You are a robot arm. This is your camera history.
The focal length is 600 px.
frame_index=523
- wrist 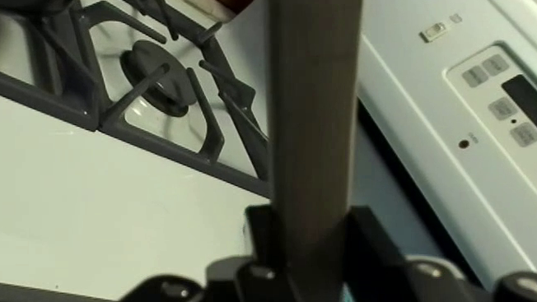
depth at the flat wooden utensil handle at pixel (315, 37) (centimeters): 13.4
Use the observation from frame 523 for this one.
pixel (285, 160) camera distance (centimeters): 14.9
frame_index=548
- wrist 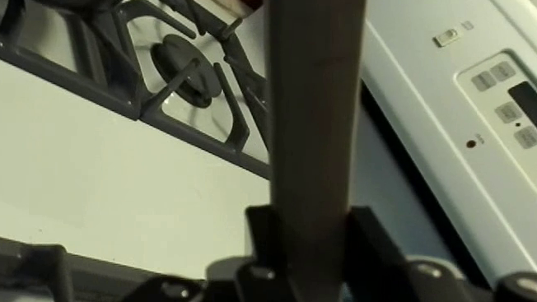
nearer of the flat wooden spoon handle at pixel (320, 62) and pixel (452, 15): flat wooden spoon handle at pixel (320, 62)
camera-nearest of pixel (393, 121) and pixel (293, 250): pixel (293, 250)
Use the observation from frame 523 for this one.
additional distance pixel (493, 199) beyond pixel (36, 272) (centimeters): 20.3
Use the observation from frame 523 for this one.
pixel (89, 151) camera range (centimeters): 39.0
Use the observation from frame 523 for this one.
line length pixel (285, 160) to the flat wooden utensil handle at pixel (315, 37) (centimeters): 3.1
